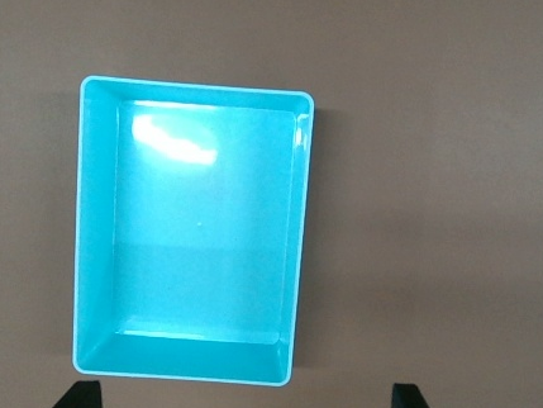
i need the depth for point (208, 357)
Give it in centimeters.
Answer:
~58.9 centimeters
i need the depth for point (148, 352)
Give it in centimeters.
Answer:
~58.8 centimeters
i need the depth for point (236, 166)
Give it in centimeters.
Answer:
~61.9 centimeters
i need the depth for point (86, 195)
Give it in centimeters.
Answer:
~54.0 centimeters
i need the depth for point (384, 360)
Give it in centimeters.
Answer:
~64.4 centimeters
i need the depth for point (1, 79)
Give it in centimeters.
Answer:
~60.6 centimeters
